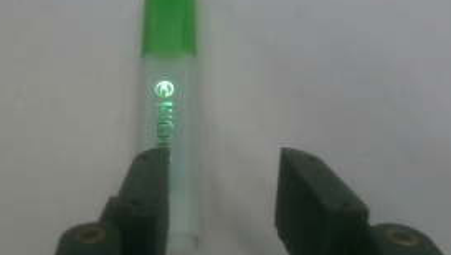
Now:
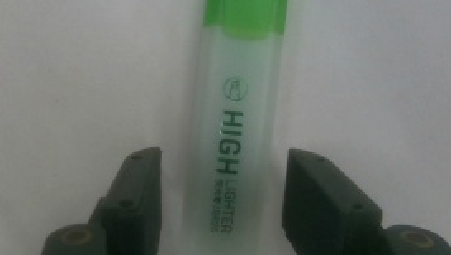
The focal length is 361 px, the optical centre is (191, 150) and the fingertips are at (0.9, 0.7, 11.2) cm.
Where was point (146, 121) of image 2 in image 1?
[107, 133]
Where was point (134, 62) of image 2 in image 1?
[96, 93]
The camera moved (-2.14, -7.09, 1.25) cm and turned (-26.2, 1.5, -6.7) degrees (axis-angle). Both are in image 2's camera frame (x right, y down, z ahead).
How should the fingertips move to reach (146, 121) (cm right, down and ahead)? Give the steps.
Same point in image 1: (107, 133)
Lens distortion: small
With the camera's turn undone = (107, 133) rotated by (26.2, -1.5, 6.7) degrees = (97, -62)
Shift in y = -62 - 121 = -183 px
Pixels from centre = -62 - 150 = -212 px
Depth = (focal length · move down - pixels from centre · move ahead) / shift = (361 · (-7.09) - (-212) · 1.25) / (-183) = (-2559.49 - (-265)) / (-183) = -2294.49 / (-183) = 12.5 cm
Right of the camera = (x - centre x) · depth / focal length = (146 - 191) · 12.5 / 361 = -1.6 cm
Down from the camera = (y - centre y) · depth / focal length = (121 - 150) · 12.5 / 361 = -1.0 cm
Offset = (right, down, depth) - fingertips = (-1.6, -1.0, 12.5) - (0.9, 0.7, 11.2) = (-2.5, -1.7, 1.3) cm
Is that point where the fingertips would close? no
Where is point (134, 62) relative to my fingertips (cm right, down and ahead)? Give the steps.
Same point in image 1: (96, 93)
Lens distortion: small
With the camera's turn undone = (96, 93) rotated by (26.2, -1.5, 6.7) degrees = (84, -121)
Shift in y = -121 - 62 = -183 px
Pixels from centre = -121 - 150 = -271 px
Depth = (focal length · move down - pixels from centre · move ahead) / shift = (361 · (-7.09) - (-271) · 1.25) / (-183) = (-2559.49 - (-338.75)) / (-183) = -2220.74 / (-183) = 12.1 cm
Right of the camera = (x - centre x) · depth / focal length = (134 - 191) · 12.1 / 361 = -1.9 cm
Down from the camera = (y - centre y) · depth / focal length = (62 - 150) · 12.1 / 361 = -2.9 cm
Offset = (right, down, depth) - fingertips = (-1.9, -2.9, 12.1) - (0.9, 0.7, 11.2) = (-2.8, -3.6, 0.9) cm
Is that point where the fingertips would close? no
